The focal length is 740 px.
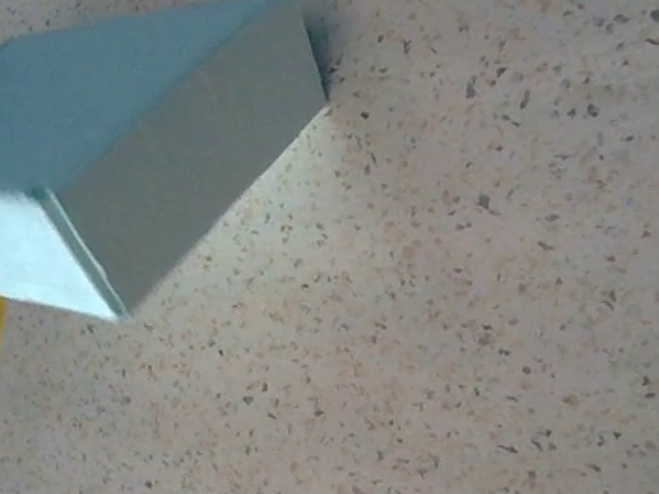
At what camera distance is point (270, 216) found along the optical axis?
0.256 m

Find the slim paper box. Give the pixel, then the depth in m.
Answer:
[100,143], 0.173 m

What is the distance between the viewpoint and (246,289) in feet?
0.860

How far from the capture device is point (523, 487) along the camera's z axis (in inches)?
7.90

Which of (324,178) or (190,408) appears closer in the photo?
(324,178)

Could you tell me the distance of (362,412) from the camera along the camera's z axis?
0.761ft

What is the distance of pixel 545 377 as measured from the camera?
198mm

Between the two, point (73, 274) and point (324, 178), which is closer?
point (73, 274)

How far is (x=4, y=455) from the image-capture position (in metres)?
0.364

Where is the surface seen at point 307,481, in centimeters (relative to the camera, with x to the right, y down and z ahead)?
(-0.7, 8.0, 24.4)

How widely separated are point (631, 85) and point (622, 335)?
0.061m

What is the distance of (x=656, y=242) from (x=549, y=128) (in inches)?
1.57

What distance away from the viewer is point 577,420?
0.634 feet

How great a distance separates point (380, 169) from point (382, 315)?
45mm

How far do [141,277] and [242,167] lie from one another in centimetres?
4.8

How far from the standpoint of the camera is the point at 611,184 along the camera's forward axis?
0.191 m

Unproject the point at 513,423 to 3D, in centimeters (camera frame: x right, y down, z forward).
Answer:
(5.0, 4.9, 20.3)
